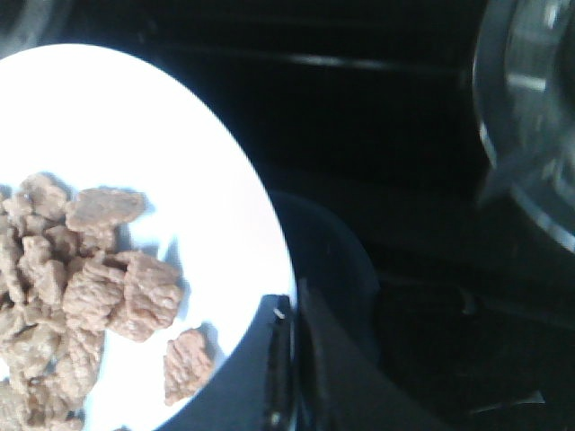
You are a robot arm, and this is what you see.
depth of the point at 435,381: 0.190 m
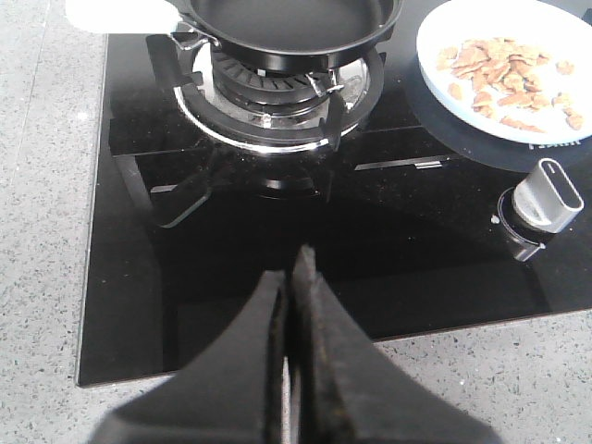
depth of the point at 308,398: 0.080 m
